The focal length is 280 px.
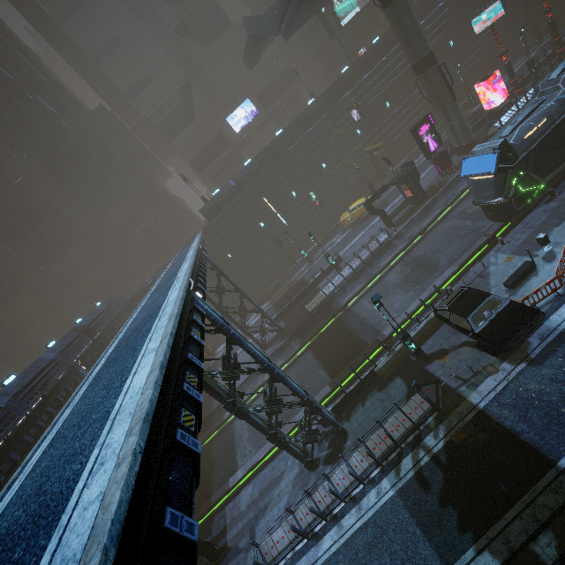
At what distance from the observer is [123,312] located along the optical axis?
121 feet

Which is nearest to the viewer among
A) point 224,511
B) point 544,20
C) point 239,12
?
point 224,511

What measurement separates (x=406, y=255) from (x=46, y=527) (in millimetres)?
26883

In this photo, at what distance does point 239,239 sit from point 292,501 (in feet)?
98.0

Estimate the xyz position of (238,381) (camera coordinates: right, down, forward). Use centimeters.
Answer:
(-427, 970, 2759)

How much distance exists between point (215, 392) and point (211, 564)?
10731mm

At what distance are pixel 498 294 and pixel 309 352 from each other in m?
14.6

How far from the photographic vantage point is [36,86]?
4081cm

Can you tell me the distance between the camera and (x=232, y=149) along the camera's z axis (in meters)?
49.1

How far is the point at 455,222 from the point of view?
79.4 feet

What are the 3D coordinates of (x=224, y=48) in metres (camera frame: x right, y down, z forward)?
(-9.26, -37.54, 45.25)

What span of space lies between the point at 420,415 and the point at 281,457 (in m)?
9.06

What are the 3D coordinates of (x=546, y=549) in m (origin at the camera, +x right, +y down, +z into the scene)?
(7.83, 7.91, 8.37)

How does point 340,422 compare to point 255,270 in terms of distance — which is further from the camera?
point 255,270

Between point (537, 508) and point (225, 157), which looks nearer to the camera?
point (537, 508)

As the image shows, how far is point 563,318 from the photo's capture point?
40.8 ft

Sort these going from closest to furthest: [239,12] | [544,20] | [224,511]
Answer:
[224,511], [544,20], [239,12]

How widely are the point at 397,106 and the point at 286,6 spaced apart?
21403 mm

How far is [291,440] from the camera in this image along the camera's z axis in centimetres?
1466

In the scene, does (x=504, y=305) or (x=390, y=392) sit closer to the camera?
(x=504, y=305)

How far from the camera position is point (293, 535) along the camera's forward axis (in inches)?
522

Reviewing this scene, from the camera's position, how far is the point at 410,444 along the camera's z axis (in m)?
13.0

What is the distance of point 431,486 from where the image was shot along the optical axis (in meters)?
11.3
